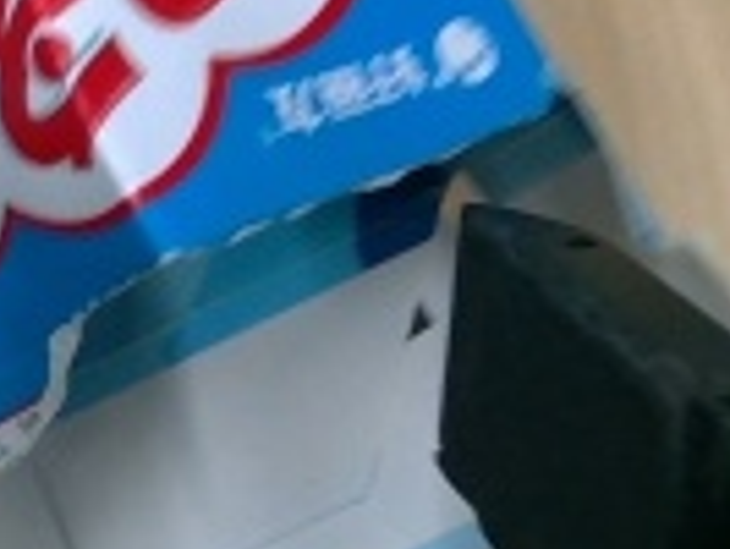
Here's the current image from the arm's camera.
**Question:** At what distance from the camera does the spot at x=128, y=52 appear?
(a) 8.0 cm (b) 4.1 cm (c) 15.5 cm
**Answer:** (a) 8.0 cm

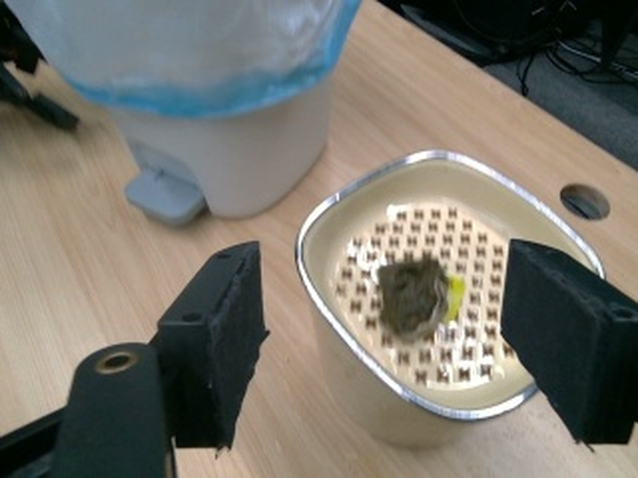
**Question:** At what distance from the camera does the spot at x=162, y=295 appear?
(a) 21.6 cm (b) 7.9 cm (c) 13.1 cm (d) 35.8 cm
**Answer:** (d) 35.8 cm

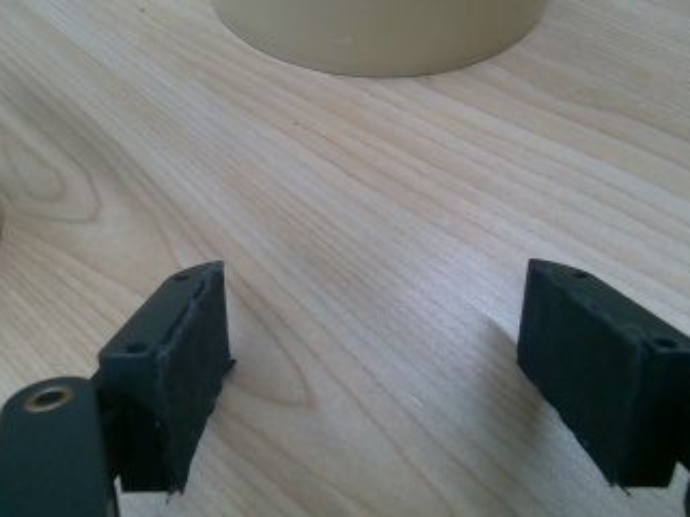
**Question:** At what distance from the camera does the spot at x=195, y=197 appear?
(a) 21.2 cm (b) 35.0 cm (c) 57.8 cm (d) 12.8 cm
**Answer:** (d) 12.8 cm

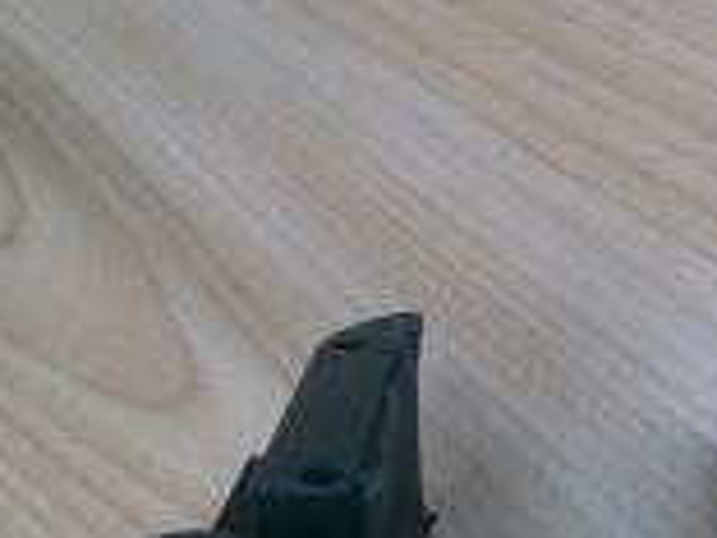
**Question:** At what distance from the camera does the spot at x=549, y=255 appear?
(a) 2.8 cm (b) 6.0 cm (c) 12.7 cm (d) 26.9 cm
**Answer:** (c) 12.7 cm

